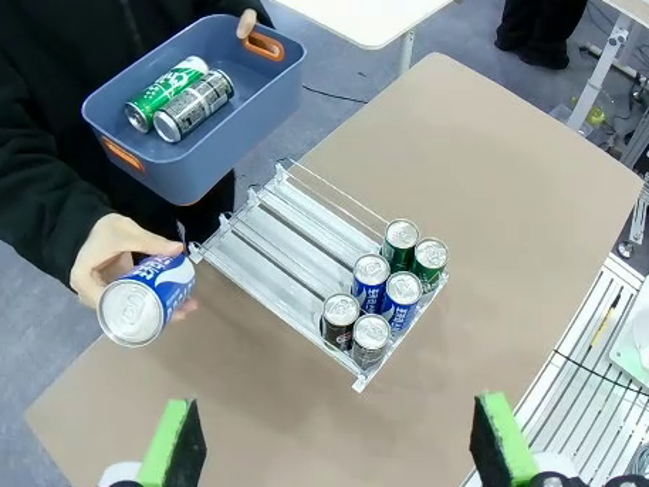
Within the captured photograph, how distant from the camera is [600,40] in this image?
8.792ft

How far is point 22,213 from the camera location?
0.55 metres

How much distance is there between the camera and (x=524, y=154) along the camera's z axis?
1015mm

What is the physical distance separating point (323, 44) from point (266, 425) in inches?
86.90

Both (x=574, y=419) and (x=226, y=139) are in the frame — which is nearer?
(x=226, y=139)

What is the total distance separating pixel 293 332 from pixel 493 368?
0.33 metres

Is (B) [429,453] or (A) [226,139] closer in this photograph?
(A) [226,139]

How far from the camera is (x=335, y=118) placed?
2276 millimetres

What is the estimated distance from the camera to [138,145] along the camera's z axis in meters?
0.66

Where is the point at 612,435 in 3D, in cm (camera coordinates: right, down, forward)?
(56.4, 37.8, 84.2)

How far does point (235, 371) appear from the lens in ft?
2.58

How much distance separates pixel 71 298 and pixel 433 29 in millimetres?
2260

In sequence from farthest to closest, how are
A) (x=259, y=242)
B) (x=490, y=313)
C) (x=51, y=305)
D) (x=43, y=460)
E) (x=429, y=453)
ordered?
(x=51, y=305) → (x=43, y=460) → (x=259, y=242) → (x=490, y=313) → (x=429, y=453)

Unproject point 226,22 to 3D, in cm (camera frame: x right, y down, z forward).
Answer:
(-15.2, -34.0, 72.6)

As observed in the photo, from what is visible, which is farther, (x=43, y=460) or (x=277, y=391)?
(x=43, y=460)

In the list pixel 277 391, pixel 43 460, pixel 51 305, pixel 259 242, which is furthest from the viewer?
pixel 51 305

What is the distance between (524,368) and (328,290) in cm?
35.5

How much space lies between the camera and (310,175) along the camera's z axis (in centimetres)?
97.6

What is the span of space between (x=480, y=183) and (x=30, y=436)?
1671 mm

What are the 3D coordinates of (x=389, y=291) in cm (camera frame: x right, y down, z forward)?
(9.0, 6.7, 70.1)

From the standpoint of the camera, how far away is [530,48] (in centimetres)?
241.1

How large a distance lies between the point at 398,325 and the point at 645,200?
1.79 meters

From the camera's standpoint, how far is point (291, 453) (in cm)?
72.2
